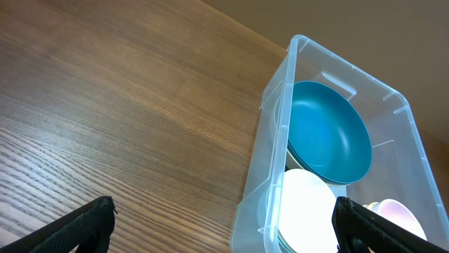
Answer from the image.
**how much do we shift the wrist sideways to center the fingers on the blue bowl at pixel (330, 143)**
21.1 cm to the right.

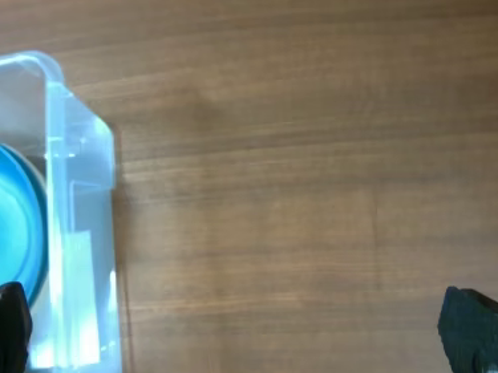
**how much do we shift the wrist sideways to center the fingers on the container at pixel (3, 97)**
21.1 cm to the left.

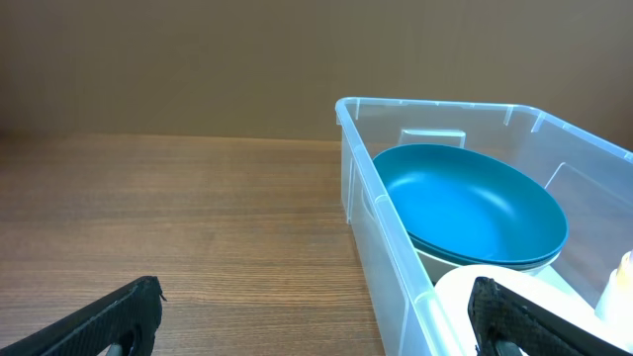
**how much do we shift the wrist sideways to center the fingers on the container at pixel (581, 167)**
29.1 cm to the right.

